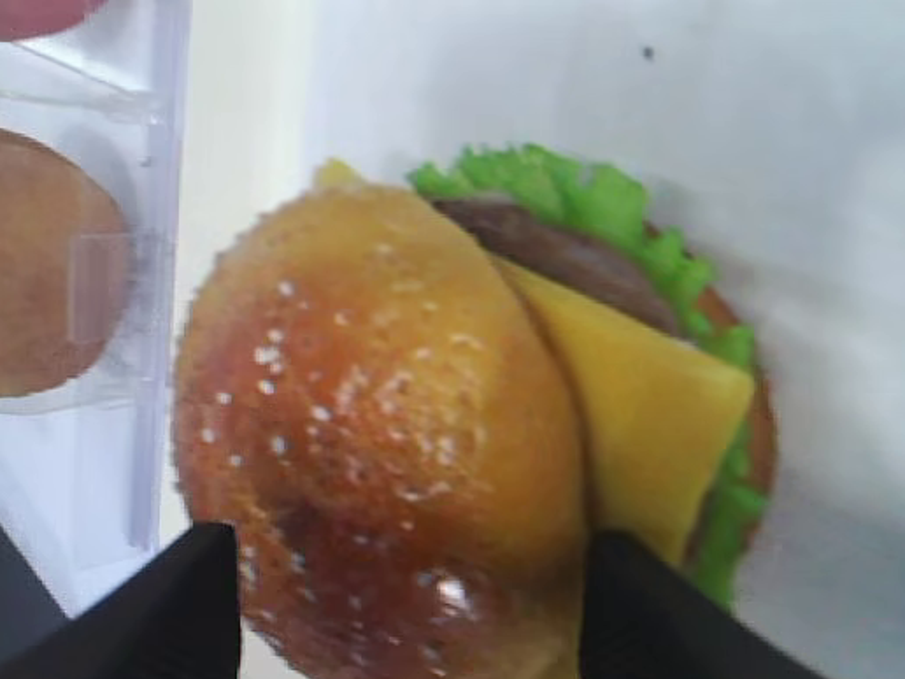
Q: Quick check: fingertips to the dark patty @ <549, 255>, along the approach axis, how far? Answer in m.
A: 0.025m
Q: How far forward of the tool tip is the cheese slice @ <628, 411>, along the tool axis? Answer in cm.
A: 0.5cm
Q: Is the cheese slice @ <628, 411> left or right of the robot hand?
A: right
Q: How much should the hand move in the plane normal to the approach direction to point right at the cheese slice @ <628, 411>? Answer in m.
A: right by 0.029m; up by 0.022m
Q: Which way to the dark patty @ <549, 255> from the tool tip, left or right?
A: right
